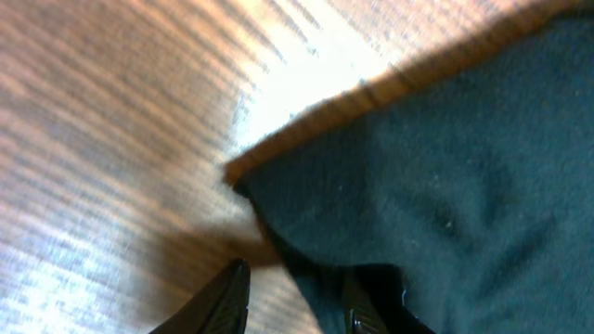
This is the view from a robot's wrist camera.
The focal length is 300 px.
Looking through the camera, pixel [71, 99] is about 0.08 m away.
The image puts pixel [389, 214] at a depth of 0.10 m.
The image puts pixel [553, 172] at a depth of 0.12 m.
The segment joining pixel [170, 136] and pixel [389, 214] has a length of 0.07 m.
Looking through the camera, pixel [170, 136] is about 0.09 m away.
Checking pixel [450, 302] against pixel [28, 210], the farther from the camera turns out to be pixel [450, 302].
